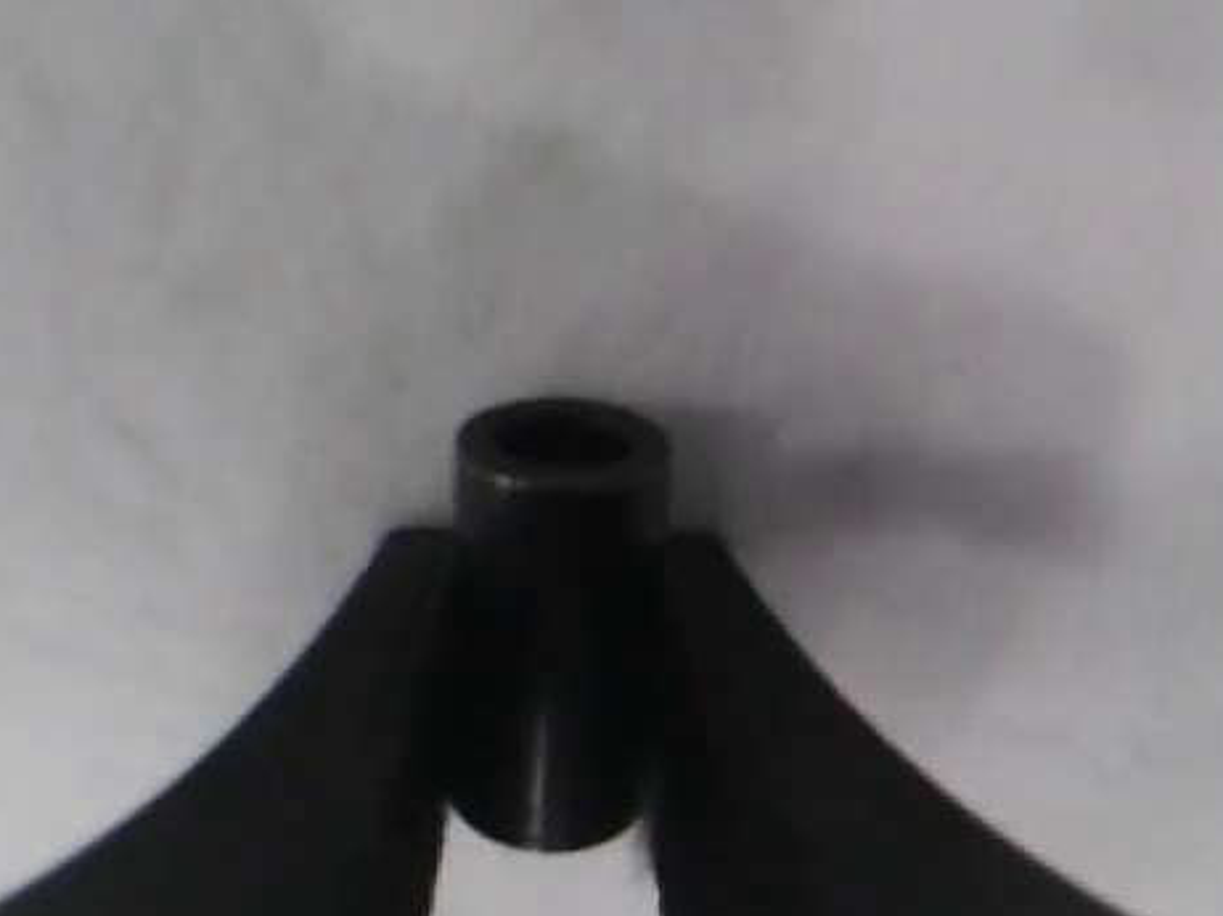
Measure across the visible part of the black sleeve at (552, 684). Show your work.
Actual span: about 3.6 cm
Endpoints: (545, 851), (566, 402)
Span in the image = sqrt((566 - 545)^2 + (851 - 402)^2) = 449 px
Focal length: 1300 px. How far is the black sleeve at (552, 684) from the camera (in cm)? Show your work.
Depth = focal length * actual span / span in the image = 1300 * 3.6 / 449 = 10.4 cm
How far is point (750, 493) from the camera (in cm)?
11.3
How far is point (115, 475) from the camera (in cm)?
11.5
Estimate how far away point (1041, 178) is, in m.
0.103
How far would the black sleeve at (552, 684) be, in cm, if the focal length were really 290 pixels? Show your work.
Depth = focal length * actual span / span in the image = 290 * 3.6 / 449 = 2.3 cm
